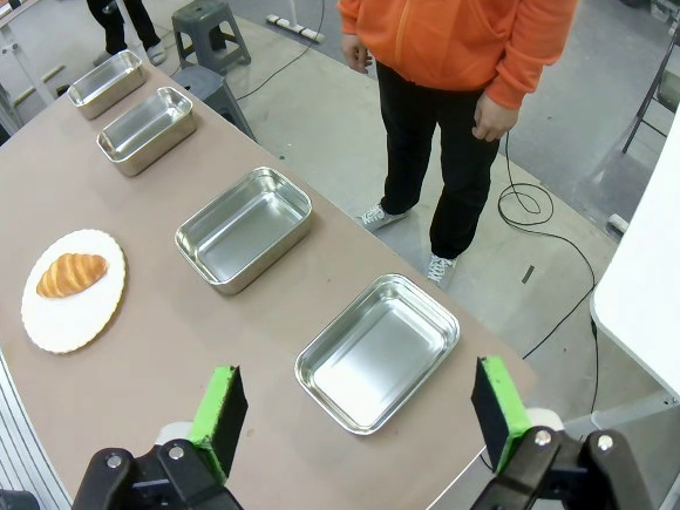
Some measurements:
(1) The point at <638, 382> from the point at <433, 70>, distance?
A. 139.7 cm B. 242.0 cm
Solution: A. 139.7 cm
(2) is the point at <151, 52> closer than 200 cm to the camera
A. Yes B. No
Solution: B. No
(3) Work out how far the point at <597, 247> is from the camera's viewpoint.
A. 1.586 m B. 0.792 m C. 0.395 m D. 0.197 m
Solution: A. 1.586 m
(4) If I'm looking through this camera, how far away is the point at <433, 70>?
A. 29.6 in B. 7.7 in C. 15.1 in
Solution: A. 29.6 in
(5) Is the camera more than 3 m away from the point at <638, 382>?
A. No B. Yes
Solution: A. No
